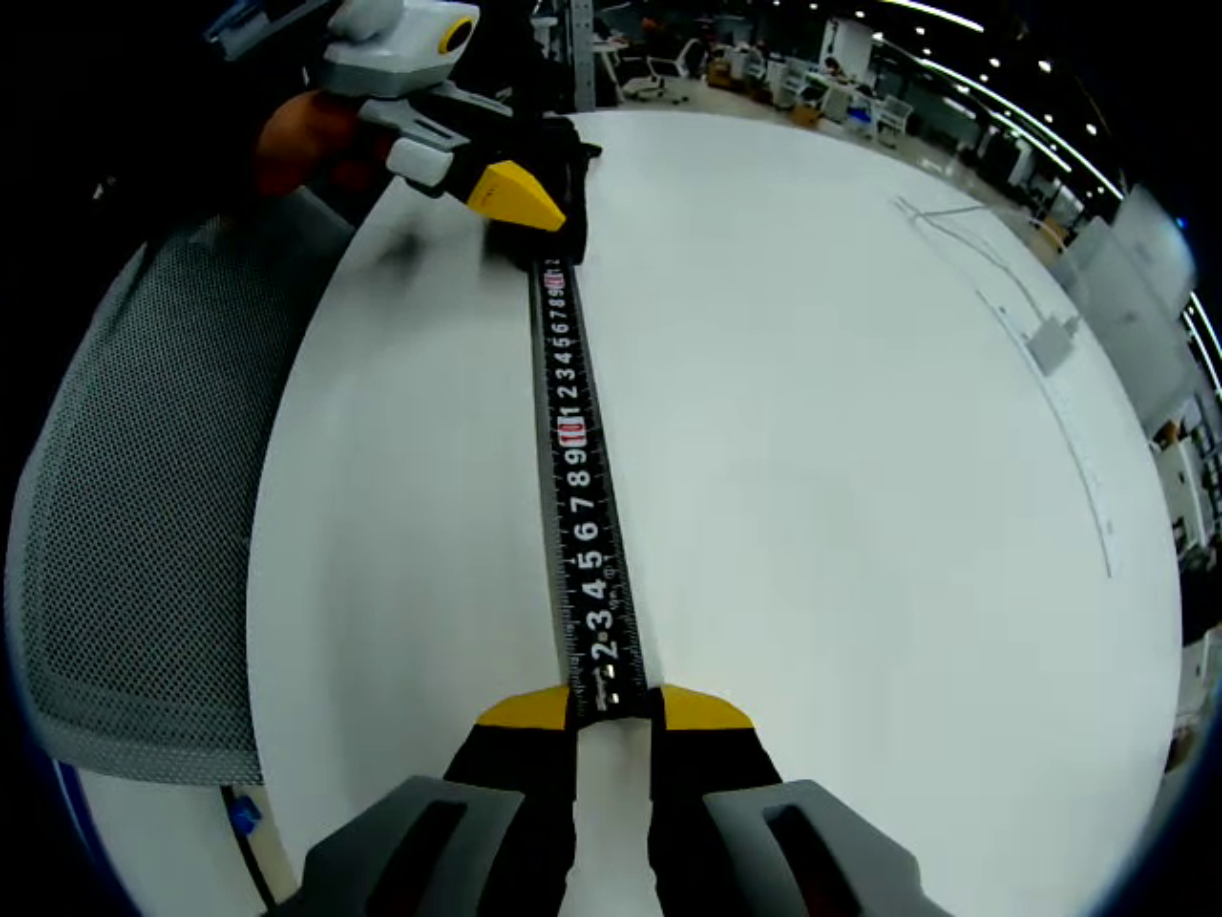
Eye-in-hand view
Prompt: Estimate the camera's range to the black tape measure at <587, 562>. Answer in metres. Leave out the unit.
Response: 0.125

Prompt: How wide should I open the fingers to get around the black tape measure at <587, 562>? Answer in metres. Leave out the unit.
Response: 0.024

